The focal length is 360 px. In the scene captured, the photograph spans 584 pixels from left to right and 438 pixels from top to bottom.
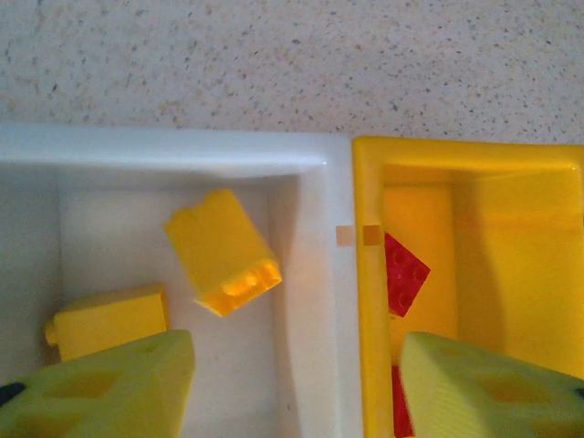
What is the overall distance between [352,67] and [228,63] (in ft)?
0.242

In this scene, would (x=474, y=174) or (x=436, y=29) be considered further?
(x=436, y=29)

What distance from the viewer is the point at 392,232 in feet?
0.699

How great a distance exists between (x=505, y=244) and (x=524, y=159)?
0.056m

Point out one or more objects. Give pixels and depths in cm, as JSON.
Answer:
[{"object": "yellow container", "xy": [457, 151], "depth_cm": 13.6}, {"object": "red lego", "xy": [404, 271], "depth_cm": 19.2}, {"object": "white container", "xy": [182, 146], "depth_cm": 10.7}]

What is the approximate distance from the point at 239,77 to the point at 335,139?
0.317 ft

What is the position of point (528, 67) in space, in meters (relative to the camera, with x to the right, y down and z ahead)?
(0.172, -0.110, 0.255)

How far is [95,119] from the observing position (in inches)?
6.63

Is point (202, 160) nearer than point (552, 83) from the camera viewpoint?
Yes

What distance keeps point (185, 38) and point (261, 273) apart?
0.127 metres

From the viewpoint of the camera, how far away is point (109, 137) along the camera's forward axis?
10.0cm

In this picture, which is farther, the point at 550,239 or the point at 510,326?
the point at 510,326

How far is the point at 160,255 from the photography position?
175 millimetres

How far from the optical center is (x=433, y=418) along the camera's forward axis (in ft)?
0.238

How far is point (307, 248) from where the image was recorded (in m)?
0.136

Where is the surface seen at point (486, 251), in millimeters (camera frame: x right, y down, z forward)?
(109, 18, 198)

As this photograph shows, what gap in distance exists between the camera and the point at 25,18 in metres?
0.161

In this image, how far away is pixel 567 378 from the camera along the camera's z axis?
0.065 metres
